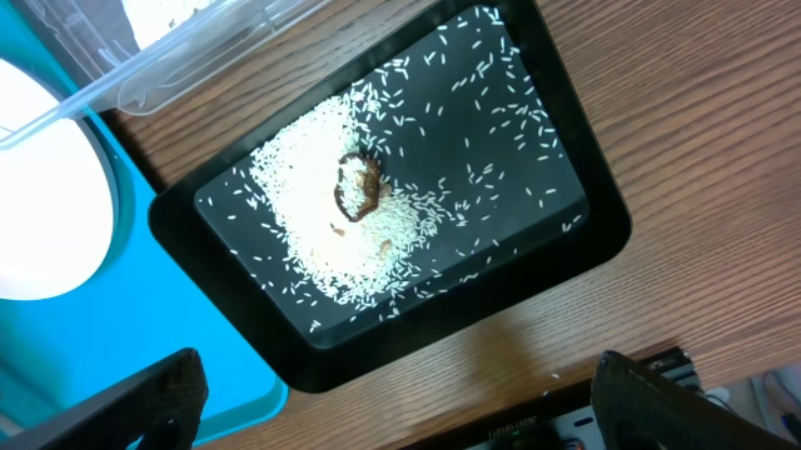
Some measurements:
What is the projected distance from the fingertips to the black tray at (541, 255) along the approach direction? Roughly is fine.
Estimated 19 cm.

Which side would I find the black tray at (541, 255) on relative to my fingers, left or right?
Right, that's it.

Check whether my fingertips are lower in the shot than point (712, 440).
No.

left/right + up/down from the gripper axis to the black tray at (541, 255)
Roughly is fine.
Move the gripper 10 cm to the right and 7 cm down.

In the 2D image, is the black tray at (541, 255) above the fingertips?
Yes.

